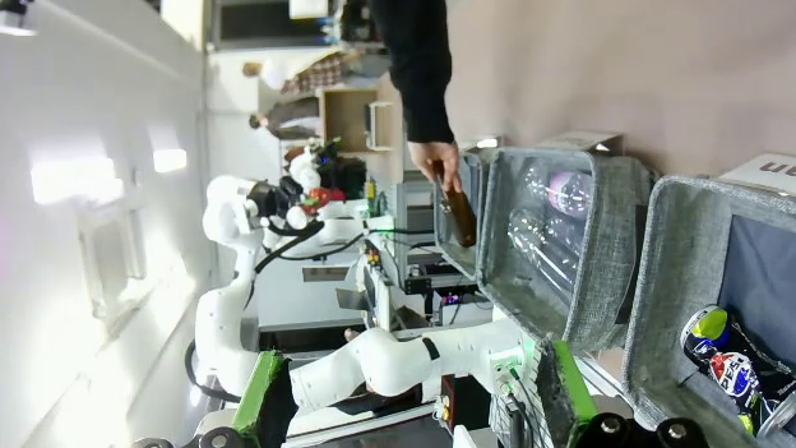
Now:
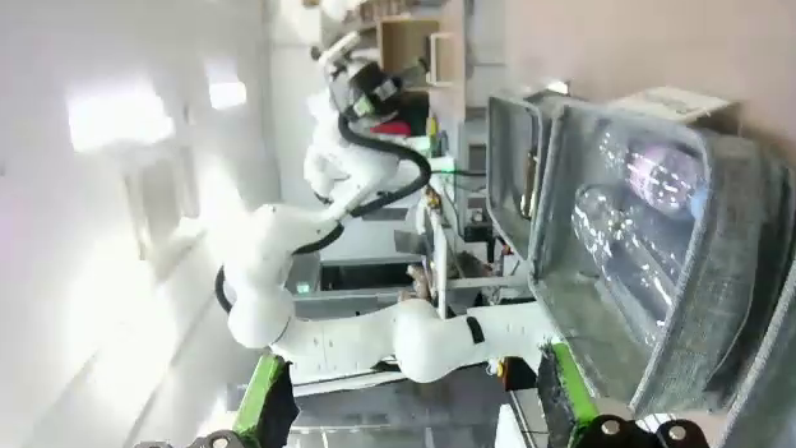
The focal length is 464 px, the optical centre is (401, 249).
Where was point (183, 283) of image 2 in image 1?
[132, 342]
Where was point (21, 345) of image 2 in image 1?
out of view
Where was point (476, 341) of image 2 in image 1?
[433, 358]
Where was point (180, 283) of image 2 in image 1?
[129, 342]
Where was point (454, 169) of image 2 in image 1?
[394, 227]
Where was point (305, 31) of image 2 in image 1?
[243, 99]
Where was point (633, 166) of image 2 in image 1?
[550, 188]
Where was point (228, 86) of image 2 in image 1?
[171, 152]
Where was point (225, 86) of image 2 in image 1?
[167, 152]
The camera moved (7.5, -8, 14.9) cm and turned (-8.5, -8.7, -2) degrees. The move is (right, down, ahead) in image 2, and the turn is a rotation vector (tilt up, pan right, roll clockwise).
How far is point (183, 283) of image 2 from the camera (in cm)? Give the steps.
In image 1: (132, 342)
Lens distortion: too large to triangulate
Estimated depth: about 290.6 cm
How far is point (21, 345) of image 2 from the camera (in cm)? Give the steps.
In image 1: out of view, so can't triangulate
Estimated depth: about 135.8 cm
